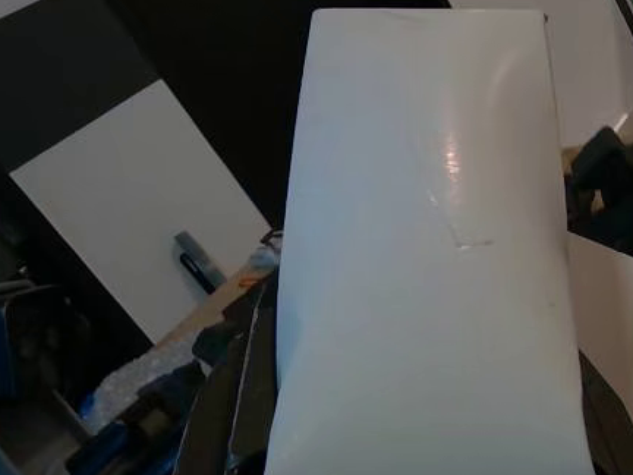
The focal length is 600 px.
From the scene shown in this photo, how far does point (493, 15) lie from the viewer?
0.092 metres

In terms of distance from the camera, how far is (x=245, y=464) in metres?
0.070

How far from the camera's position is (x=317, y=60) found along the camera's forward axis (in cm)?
9.3

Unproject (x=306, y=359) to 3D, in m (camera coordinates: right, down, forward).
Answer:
(-0.001, 0.015, 0.075)

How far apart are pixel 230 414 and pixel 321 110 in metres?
0.044

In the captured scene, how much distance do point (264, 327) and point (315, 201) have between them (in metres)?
0.019

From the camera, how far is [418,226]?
0.078 metres

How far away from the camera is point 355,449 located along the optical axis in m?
0.069

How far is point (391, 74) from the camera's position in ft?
0.293

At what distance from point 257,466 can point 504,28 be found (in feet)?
0.239

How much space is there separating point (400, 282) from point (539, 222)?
21mm

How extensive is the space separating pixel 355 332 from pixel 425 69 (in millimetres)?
42

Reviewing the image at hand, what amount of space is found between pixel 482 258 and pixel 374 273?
0.014 meters

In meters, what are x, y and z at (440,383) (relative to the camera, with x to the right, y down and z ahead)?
(0.014, 0.017, 0.070)

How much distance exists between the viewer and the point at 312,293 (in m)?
0.077

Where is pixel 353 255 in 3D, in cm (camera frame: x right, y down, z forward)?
(0.5, 0.2, 7.8)

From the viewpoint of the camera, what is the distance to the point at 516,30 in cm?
9.1

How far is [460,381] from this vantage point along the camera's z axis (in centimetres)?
7.0
